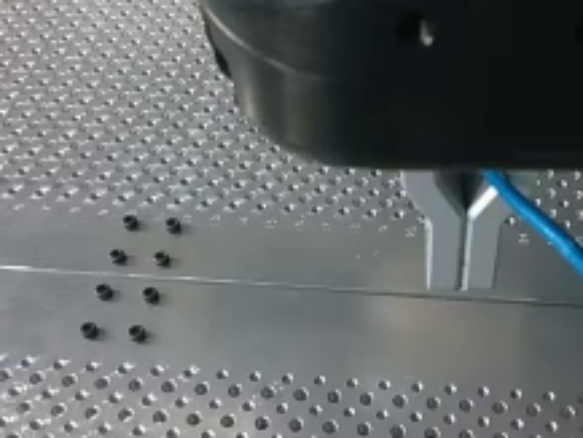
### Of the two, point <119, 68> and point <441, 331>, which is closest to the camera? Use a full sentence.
Comparing how far point <119, 68> and point <441, 331> are from the camera, the nearer is point <441, 331>.

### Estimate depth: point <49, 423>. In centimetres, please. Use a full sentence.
In this image, the depth of point <49, 423> is roughly 49.7 centimeters.

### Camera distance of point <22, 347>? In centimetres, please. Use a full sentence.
Point <22, 347> lies at roughly 53.4 centimeters from the camera.

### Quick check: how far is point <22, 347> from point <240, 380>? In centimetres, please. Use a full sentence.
The distance of point <22, 347> from point <240, 380> is about 13.9 centimeters.

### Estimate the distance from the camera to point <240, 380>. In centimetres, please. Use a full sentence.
As far as I can tell, point <240, 380> is 50.3 centimeters from the camera.

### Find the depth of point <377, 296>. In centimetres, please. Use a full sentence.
Relative to the camera, point <377, 296> sits at a depth of 53.6 centimeters.

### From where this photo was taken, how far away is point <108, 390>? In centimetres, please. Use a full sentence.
Measured from the camera, point <108, 390> is 50.7 centimeters away.

